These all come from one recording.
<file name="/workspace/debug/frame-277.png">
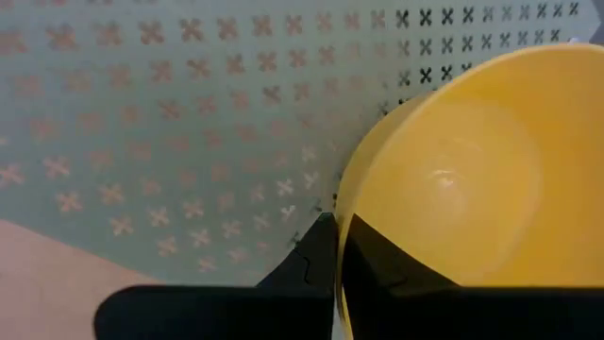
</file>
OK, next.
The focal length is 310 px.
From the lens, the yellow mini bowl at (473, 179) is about 14.4 centimetres away.
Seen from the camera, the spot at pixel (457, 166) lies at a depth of 14.2 centimetres.
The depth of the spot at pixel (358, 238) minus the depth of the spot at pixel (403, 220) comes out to -5.9 centimetres.
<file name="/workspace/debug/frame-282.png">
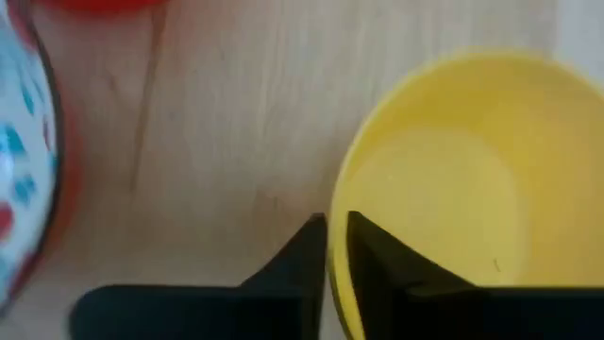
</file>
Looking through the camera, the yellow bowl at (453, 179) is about 12.9 centimetres away.
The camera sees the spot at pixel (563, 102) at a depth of 11.3 centimetres.
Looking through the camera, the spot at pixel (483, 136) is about 12.9 centimetres away.
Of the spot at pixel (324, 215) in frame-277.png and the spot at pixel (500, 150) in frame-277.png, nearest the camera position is the spot at pixel (324, 215) in frame-277.png.
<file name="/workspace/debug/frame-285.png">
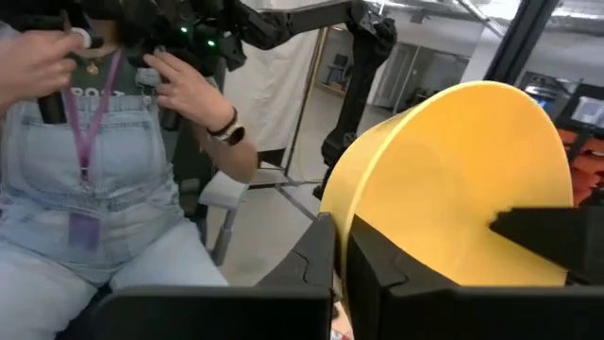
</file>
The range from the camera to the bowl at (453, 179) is 15.3 centimetres.
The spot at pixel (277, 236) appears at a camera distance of 203.0 centimetres.
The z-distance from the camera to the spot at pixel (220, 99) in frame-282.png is 12.7 centimetres.
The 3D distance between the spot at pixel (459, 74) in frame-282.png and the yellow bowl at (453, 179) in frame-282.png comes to 4.3 centimetres.
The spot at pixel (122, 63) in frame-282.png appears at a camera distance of 12.2 centimetres.
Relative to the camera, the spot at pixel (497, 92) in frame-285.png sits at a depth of 12.2 centimetres.
